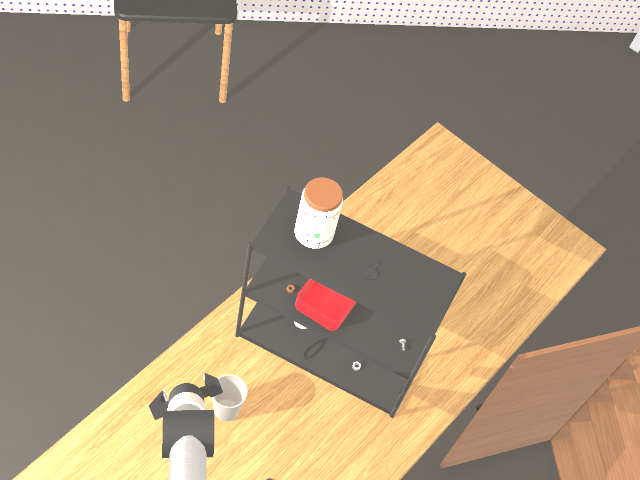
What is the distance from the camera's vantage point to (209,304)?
3.235 m

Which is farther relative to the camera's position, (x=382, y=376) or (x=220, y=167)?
(x=220, y=167)

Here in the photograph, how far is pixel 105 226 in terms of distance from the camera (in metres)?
3.348

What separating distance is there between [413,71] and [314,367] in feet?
6.613

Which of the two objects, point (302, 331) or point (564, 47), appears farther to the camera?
point (564, 47)

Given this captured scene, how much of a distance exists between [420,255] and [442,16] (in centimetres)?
233.2

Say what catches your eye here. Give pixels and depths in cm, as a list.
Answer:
- jar (318,212): 191.1 cm

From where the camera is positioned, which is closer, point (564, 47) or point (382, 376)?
point (382, 376)

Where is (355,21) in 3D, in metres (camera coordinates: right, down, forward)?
(0.156, -0.961, 4.096)

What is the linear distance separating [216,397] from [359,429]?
356 mm

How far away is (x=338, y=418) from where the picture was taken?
227.3 centimetres

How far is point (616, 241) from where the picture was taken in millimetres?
3644

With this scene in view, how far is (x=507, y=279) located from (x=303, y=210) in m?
0.858

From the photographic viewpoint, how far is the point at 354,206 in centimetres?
263.3

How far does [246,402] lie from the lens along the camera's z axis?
2.262 meters

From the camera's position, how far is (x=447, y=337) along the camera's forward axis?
2442 mm

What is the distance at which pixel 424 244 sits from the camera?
102.18 inches

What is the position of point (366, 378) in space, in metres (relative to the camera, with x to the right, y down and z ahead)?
(0.116, 0.345, 2.324)
